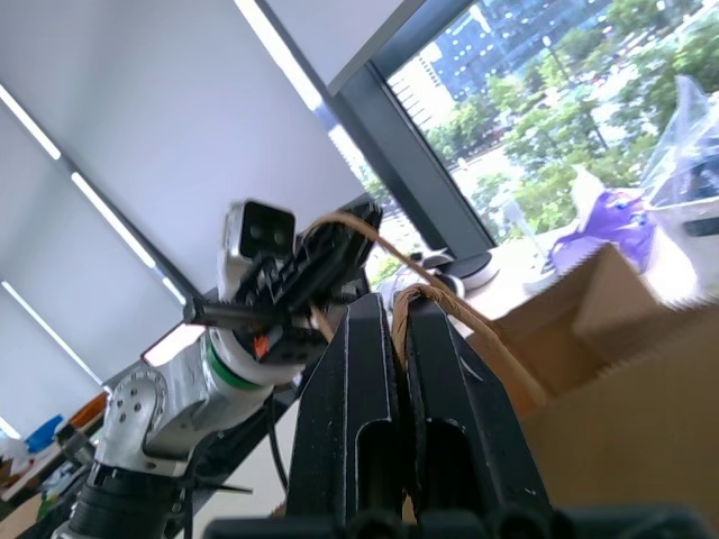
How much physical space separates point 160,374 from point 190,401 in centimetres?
3.2

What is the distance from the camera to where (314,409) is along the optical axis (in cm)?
6.8

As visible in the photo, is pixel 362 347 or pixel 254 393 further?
pixel 254 393

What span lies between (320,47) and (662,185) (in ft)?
2.592

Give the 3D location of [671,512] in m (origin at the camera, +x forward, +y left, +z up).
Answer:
(0.051, -0.037, -0.028)

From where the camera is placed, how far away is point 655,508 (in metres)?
0.052

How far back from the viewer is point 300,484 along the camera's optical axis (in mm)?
61

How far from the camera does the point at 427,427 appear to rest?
0.207 feet

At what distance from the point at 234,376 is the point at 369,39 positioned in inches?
32.50

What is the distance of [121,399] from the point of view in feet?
0.894

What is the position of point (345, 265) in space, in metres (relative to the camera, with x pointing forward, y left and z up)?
(0.203, 0.004, 0.003)

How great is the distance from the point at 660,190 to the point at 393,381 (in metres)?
0.465

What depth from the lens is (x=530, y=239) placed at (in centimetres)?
65.9

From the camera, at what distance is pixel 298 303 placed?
0.217 meters

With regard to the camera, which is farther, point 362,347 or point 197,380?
point 197,380

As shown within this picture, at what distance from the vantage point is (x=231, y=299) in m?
0.245

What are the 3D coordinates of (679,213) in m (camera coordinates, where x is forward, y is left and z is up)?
(0.393, -0.291, 0.052)

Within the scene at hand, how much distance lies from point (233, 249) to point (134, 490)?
0.154 metres

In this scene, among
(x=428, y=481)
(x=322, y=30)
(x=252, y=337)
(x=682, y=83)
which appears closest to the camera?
(x=428, y=481)

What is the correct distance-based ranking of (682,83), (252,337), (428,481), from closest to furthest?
(428,481) < (252,337) < (682,83)

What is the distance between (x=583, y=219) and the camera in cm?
54.2

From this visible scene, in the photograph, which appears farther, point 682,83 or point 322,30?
point 322,30

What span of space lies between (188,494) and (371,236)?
21.1 cm
